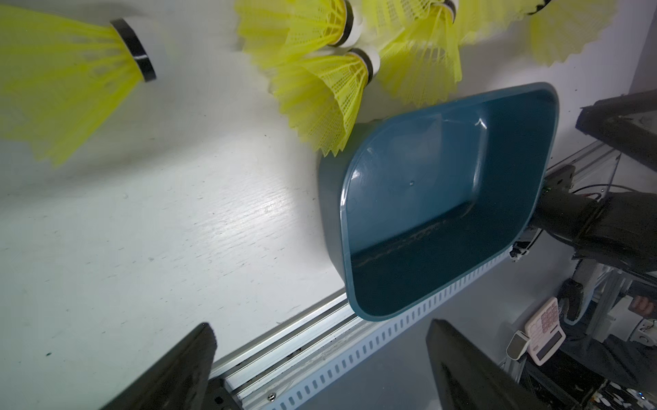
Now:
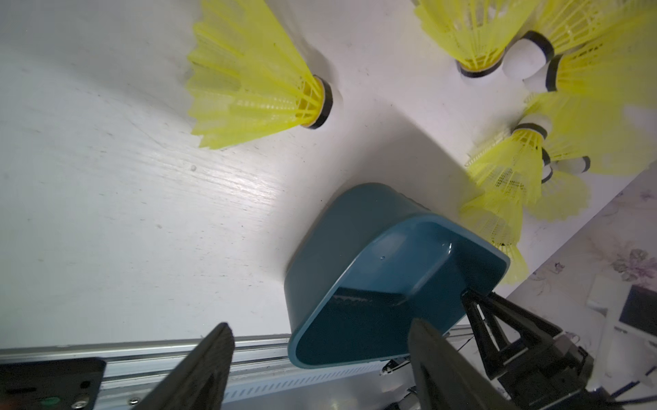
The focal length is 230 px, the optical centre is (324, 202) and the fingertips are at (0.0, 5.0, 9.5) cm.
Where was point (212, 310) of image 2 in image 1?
[265, 297]
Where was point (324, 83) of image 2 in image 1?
[116, 23]
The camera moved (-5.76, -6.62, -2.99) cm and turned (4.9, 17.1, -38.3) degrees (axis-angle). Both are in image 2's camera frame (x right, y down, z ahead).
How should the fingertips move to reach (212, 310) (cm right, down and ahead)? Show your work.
Match in image 1: (265, 297)
Lens distortion: small
Without the rotation = (265, 297) rotated by (-4.9, -17.1, 38.3) degrees = (117, 243)
Shift in x = 117 - 212 = -95 px
Pixels from centre = 117 - 324 = -207 px
Depth = (focal length * move right - pixels from centre * move ahead) / shift = (230 * (-5.76) - (-207) * (-2.99)) / (-95) = (-1324.8 - 618.93) / (-95) = -1943.73 / (-95) = 20.5 cm
Right of the camera: about -9.9 cm
Down from the camera: about 9.0 cm
From the fingertips = (right, down, depth) - fingertips = (-9.9, 9.0, 20.5) - (0.0, 5.0, 9.5) = (-9.9, 4.0, 11.0) cm
Would closing now pinch that exact spot? no
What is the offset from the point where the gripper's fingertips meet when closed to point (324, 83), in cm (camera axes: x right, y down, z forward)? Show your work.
Match in image 1: (116, 23)
Lens distortion: small
Without the rotation = (116, 23) rotated by (-4.9, -17.1, 38.3) degrees = (189, -113)
Shift in y = -113 - 83 = -196 px
Pixels from centre = -113 - 202 = -315 px
Depth = (focal length * move down - pixels from centre * move ahead) / shift = (230 * (-6.62) - (-315) * (-2.99)) / (-196) = (-1522.6 - 941.85) / (-196) = -2464.45 / (-196) = 12.6 cm
Right of the camera: about 0.0 cm
Down from the camera: about -6.1 cm
From the fingertips = (right, down, depth) - fingertips = (0.0, -6.1, 12.6) - (0.0, 5.0, 9.5) = (0.0, -11.1, 3.1) cm
Would closing now pinch that exact spot? no
